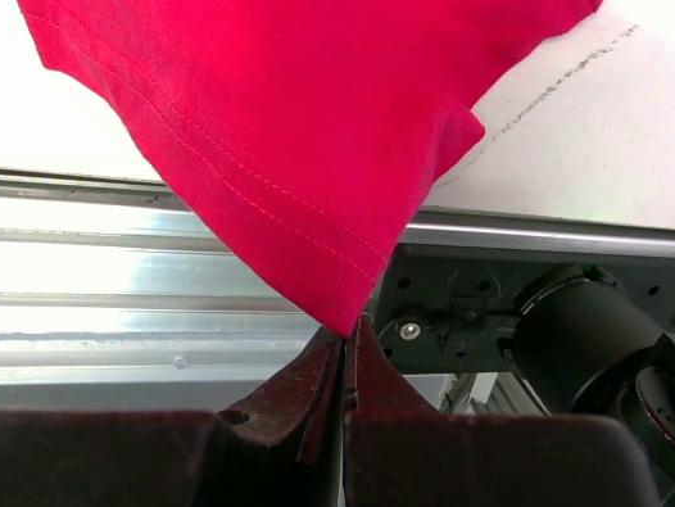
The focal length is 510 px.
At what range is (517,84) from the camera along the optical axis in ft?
0.656

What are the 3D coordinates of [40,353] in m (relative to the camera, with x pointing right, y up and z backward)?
(-0.127, -0.043, -0.222)

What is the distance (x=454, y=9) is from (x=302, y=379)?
14.9cm

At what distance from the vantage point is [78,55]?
6.47 inches

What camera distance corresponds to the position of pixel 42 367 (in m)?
0.225

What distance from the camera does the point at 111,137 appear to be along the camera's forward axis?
18.6 cm

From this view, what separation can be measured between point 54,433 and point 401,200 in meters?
0.155

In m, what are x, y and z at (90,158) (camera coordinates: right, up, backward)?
(-0.089, 0.034, -0.188)

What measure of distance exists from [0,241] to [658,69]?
274mm

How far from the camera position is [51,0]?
15.7 centimetres

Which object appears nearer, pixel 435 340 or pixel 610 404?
pixel 610 404

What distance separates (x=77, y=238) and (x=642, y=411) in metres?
0.207

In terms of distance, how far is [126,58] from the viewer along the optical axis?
0.533 feet

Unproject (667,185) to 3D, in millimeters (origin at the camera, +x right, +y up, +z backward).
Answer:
(162, 34, -238)

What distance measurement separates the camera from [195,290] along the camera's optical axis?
0.725ft

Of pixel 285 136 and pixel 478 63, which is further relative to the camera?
pixel 478 63

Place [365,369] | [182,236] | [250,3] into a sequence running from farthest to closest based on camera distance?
[182,236] → [250,3] → [365,369]

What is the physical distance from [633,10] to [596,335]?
0.130m

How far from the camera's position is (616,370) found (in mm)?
192

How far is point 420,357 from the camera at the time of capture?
9.98 inches

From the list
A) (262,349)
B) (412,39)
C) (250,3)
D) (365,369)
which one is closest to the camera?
(365,369)

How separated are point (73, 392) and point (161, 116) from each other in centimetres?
14.2

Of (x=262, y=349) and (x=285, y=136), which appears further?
(x=262, y=349)
